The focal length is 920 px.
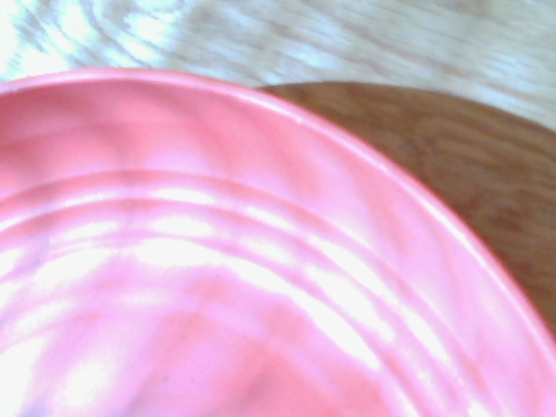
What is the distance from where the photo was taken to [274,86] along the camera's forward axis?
0.629 ft

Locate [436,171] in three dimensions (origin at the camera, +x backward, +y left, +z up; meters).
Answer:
(-0.177, -0.030, 0.007)

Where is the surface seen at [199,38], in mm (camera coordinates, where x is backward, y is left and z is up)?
(-200, 17, 37)

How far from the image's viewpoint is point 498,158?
173mm

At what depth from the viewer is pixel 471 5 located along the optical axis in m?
0.180

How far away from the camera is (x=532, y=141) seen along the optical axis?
171mm

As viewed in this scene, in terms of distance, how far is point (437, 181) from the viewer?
6.94 inches

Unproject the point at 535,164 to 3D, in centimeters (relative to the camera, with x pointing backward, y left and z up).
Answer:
(-17.1, -4.7, 0.8)

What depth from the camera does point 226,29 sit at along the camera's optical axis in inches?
7.81

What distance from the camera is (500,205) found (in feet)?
0.562

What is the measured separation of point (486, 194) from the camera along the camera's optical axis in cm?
17.3

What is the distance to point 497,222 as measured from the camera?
17.1 cm
